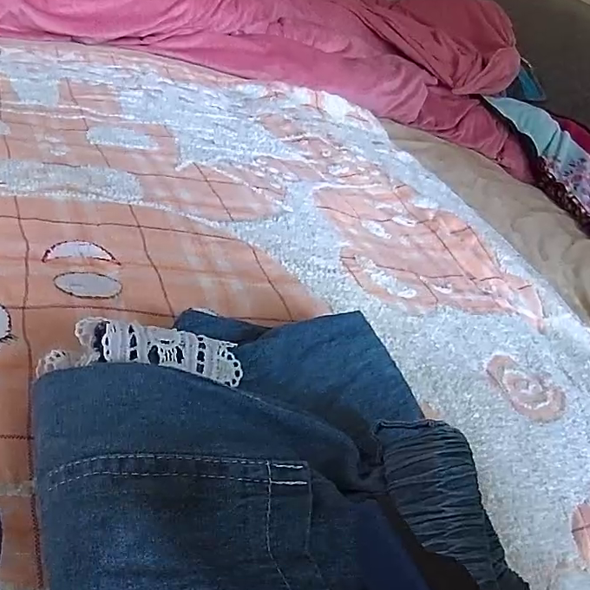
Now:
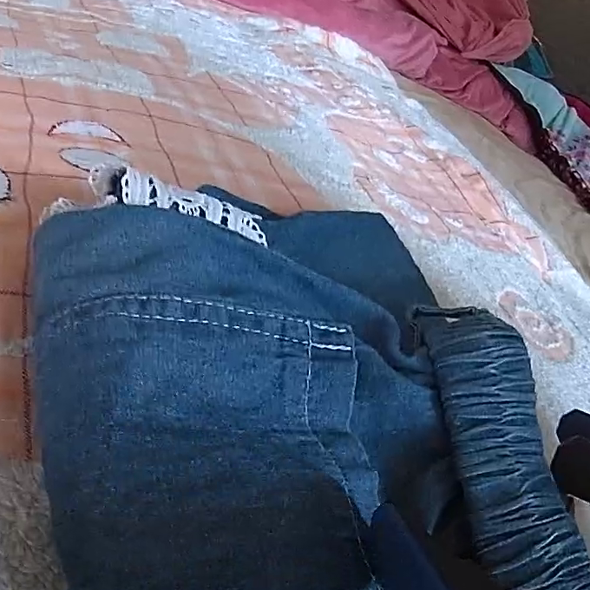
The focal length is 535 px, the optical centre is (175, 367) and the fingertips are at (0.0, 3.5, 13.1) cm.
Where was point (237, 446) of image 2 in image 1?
[202, 582]
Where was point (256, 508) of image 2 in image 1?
out of view
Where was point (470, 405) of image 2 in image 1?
[417, 523]
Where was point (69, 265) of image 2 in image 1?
[61, 423]
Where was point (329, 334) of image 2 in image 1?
[287, 471]
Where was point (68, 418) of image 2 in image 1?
[66, 565]
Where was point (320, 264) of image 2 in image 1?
[296, 378]
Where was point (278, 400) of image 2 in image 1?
[243, 534]
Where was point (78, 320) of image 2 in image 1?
[71, 478]
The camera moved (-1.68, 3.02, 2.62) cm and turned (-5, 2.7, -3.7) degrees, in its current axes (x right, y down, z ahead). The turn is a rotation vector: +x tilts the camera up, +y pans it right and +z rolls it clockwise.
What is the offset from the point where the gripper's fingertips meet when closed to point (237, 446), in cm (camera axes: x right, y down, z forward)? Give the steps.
Same point in image 1: (202, 582)
Lens distortion: too large to triangulate
Estimated depth ~ 12.0 cm
Right of the camera = (x - centre x) * depth / focal length = (237 - 175) * 12.0 / 535 = 1.4 cm
Down from the camera = (y - centre y) * depth / focal length = (446 - 367) * 12.0 / 535 = 1.8 cm
Offset = (right, down, depth) - fingertips = (1.4, 1.8, 12.0) - (0.0, 3.5, 13.1) = (1.4, -1.7, -1.1) cm
Between the fingers? no
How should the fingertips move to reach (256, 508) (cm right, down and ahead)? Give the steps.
Same point in image 1: out of view, so can't triangulate
Estimated depth ~ 11.2 cm
Right of the camera = (x - centre x) * depth / focal length = (256 - 175) * 11.2 / 535 = 1.7 cm
Down from the camera = (y - centre y) * depth / focal length = (508 - 367) * 11.2 / 535 = 3.0 cm
Offset = (right, down, depth) - fingertips = (1.7, 3.0, 11.2) - (0.0, 3.5, 13.1) = (1.7, -0.5, -1.9) cm
Between the fingers? yes
